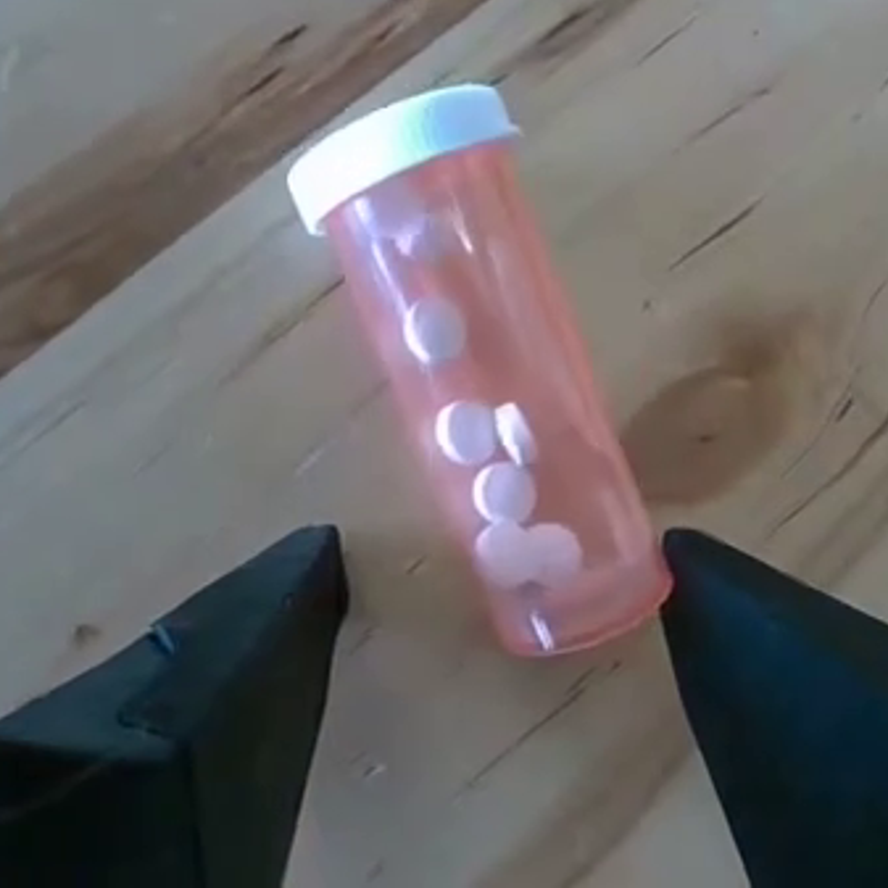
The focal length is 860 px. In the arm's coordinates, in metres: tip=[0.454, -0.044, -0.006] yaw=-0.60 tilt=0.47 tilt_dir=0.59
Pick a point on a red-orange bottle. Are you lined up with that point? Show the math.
Red-orange bottle: at (483, 428)
Where the gripper would land: (513, 569)
Offset right in the image ~ -0.008 m
Offset up in the image ~ 0.017 m
Image right, in the arm's axes = (cos(yaw), sin(yaw)) = (cos(-0.60), sin(-0.60)) = (0.825, -0.565)
Image up, in the arm's axes = (-sin(yaw), cos(yaw)) = (0.565, 0.825)
Move = offset right * image right + offset up * image up = -0.008 * (0.825, -0.565) + 0.017 * (0.565, 0.825) = (0.003, 0.019) m
Goal = tip + move = (0.454, -0.044) + (0.003, 0.019) = (0.457, -0.025) m
Length of the move = sqrt(0.003**2 + 0.019**2) = 0.019 m
Lined up (within 0.02 m)? 0.019 < 0.02, so yes
